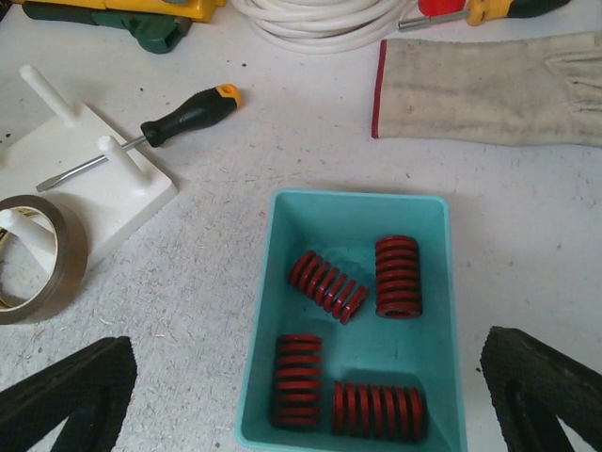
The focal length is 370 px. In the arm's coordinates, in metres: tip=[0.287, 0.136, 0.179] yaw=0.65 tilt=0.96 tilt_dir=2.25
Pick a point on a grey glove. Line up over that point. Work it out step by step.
Grey glove: pixel (489, 85)
Spot straight below the gripper: (315, 390)
Gap right in the picture ≈ 0.160 m
Gap up in the picture ≈ 0.248 m
Picture right, in the arm's axes = (cos(yaw), sin(yaw)) = (cos(0.65), sin(0.65)) = (0.796, 0.605)
Picture up, in the arm's axes = (-sin(yaw), cos(yaw)) = (-0.605, 0.796)
Move = gap right * picture right + gap up * picture up = 0.160 * (0.796, 0.605) + 0.248 * (-0.605, 0.796) = (-0.023, 0.294) m
New position = tip + move = (0.287, 0.136) + (-0.023, 0.294) = (0.264, 0.430) m
Distance to move = sqrt((-0.023)^2 + 0.294^2) = 0.295 m
Already lined up (within 0.02 m)? 0.295 >= 0.02, so no
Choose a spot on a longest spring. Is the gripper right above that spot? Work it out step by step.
Longest spring: pixel (376, 411)
Spot straight below the gripper: (315, 390)
Gap right in the picture ≈ 0.036 m
Gap up in the picture ≈ -0.012 m
Picture right, in the arm's axes = (cos(yaw), sin(yaw)) = (cos(0.65), sin(0.65)) = (0.796, 0.605)
Picture up, in the arm's axes = (-sin(yaw), cos(yaw)) = (-0.605, 0.796)
Move = gap right * picture right + gap up * picture up = 0.036 * (0.796, 0.605) + (-0.012) * (-0.605, 0.796) = (0.036, 0.012) m
New position = tip + move = (0.287, 0.136) + (0.036, 0.012) = (0.323, 0.148) m
Distance to move = sqrt(0.036^2 + 0.012^2) = 0.038 m
Lined up (within 0.02 m)? 0.038 >= 0.02, so no
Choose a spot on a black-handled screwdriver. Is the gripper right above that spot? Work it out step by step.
Black-handled screwdriver: pixel (188, 113)
Spot straight below the gripper: (315, 390)
Gap right in the picture ≈ -0.111 m
Gap up in the picture ≈ 0.225 m
Picture right, in the arm's axes = (cos(yaw), sin(yaw)) = (cos(0.65), sin(0.65)) = (0.796, 0.605)
Picture up, in the arm's axes = (-sin(yaw), cos(yaw)) = (-0.605, 0.796)
Move = gap right * picture right + gap up * picture up = -0.111 * (0.796, 0.605) + 0.225 * (-0.605, 0.796) = (-0.224, 0.112) m
New position = tip + move = (0.287, 0.136) + (-0.224, 0.112) = (0.063, 0.248) m
Distance to move = sqrt((-0.224)^2 + 0.112^2) = 0.250 m
Lined up (within 0.02 m)? 0.250 >= 0.02, so no
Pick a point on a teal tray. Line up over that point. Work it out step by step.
Teal tray: pixel (357, 198)
Spot straight below the gripper: (315, 390)
Gap right in the picture ≈ 0.029 m
Gap up in the picture ≈ 0.106 m
Picture right, in the arm's axes = (cos(yaw), sin(yaw)) = (cos(0.65), sin(0.65)) = (0.796, 0.605)
Picture up, in the arm's axes = (-sin(yaw), cos(yaw)) = (-0.605, 0.796)
Move = gap right * picture right + gap up * picture up = 0.029 * (0.796, 0.605) + 0.106 * (-0.605, 0.796) = (-0.041, 0.102) m
New position = tip + move = (0.287, 0.136) + (-0.041, 0.102) = (0.246, 0.238) m
Distance to move = sqrt((-0.041)^2 + 0.102^2) = 0.110 m
Already lined up (within 0.02 m)? 0.110 >= 0.02, so no
